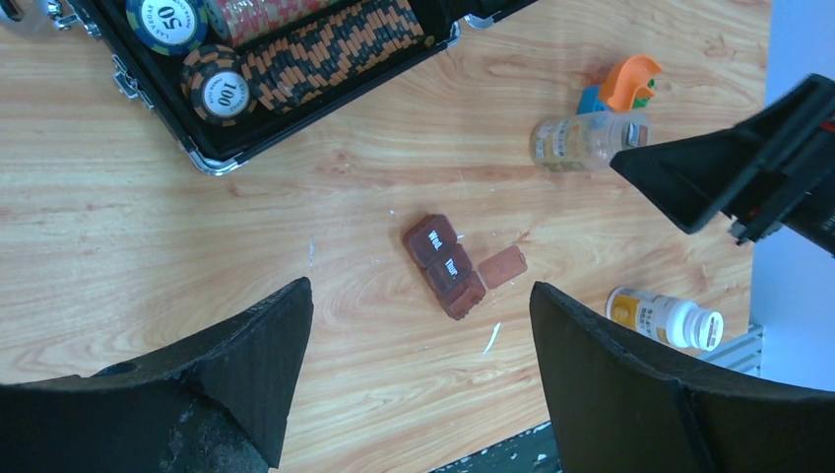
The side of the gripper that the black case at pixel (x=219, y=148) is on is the left.
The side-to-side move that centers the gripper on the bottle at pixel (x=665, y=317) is 24.8 centimetres right.
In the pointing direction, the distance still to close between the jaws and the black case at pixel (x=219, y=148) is 11.4 centimetres.
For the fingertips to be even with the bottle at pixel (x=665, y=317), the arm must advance 13.2 centimetres.
